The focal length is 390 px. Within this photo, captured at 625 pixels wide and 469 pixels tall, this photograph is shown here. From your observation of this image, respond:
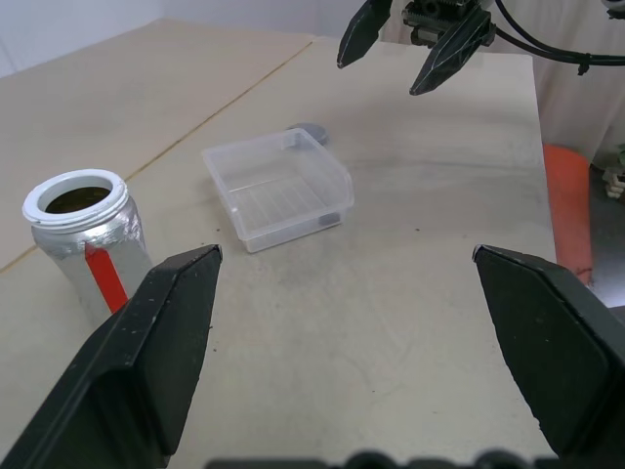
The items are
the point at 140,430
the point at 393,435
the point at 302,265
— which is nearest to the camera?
the point at 140,430

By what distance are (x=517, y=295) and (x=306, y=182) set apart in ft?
0.94

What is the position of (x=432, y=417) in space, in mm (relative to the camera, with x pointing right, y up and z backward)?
(63, -95, -200)

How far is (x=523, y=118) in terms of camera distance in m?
0.46

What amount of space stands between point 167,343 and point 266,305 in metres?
0.19

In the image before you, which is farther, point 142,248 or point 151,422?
point 142,248

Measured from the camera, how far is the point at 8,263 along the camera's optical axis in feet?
0.91

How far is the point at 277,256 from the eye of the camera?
290mm

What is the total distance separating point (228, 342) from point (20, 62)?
2.079 ft

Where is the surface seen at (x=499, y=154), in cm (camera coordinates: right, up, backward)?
(19.4, 8.4, -39.6)

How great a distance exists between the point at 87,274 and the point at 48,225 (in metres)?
0.03

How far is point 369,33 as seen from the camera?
289 millimetres

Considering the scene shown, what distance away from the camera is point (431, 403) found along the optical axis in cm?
20.6

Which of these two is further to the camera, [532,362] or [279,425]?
[279,425]

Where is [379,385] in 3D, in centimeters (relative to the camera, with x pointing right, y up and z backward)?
(3.7, -8.4, -21.5)

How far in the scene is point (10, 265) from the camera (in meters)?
0.28

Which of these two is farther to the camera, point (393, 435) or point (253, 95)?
point (253, 95)

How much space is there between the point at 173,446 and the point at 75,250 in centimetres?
15.5

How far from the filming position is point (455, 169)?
376 mm

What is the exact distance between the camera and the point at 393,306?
0.25 m

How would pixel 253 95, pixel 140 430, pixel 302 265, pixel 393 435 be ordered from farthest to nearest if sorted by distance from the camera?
pixel 253 95, pixel 302 265, pixel 393 435, pixel 140 430

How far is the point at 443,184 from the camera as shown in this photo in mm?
358

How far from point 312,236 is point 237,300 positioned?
0.08 metres
